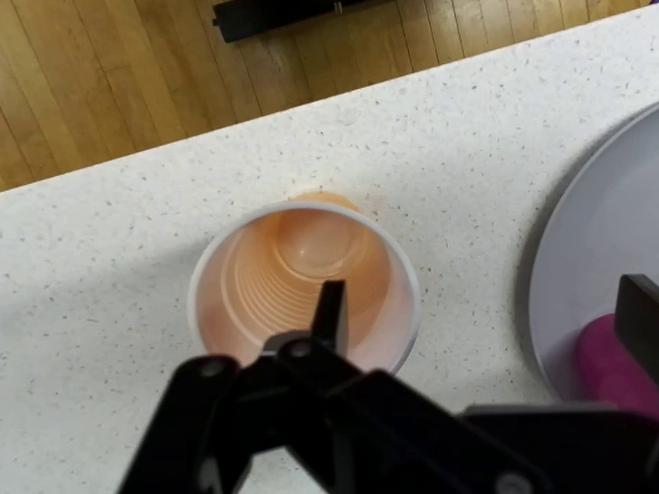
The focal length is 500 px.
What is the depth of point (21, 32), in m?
1.043
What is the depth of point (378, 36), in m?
1.097
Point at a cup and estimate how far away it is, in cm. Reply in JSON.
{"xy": [303, 242], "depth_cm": 31.1}
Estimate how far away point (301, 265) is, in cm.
31.5
